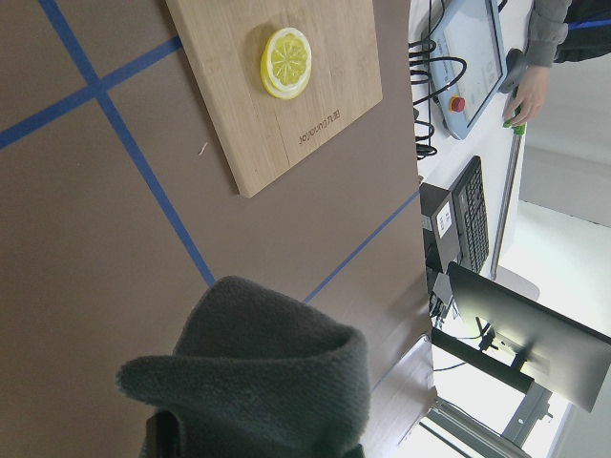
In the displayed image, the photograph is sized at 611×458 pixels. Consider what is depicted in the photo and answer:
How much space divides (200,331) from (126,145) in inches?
10.42

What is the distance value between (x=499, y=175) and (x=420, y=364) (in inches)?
23.84

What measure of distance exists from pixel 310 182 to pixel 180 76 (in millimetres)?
222

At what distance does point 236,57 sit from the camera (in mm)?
404

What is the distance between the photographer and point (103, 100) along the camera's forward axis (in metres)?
0.351

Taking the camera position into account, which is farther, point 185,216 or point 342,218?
point 342,218

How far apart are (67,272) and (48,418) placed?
5.91 inches

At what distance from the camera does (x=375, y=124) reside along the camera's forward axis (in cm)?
61.7

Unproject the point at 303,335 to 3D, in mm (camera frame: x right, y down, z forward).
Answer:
(-1, 36, 154)

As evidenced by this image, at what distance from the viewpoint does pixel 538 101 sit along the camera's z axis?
3.771ft

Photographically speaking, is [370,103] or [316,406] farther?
[370,103]

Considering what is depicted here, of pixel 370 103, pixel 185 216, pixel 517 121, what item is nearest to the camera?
pixel 185 216

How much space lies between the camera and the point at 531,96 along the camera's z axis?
44.89 inches

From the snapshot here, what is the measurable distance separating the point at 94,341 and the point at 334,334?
0.348 metres

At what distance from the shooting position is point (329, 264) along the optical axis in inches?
25.94

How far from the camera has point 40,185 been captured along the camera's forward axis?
0.340 meters

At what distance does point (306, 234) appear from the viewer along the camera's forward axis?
1.949ft

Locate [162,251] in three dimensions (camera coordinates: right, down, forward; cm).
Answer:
(-14.2, 2.0, 44.1)

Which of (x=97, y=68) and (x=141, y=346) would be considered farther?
(x=141, y=346)

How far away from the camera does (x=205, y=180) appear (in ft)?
1.470

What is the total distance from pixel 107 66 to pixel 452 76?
702 mm

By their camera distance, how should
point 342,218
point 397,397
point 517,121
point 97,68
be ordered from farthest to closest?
point 517,121 > point 397,397 > point 342,218 > point 97,68

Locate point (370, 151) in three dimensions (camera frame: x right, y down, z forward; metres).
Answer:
(0.092, -0.114, 0.631)
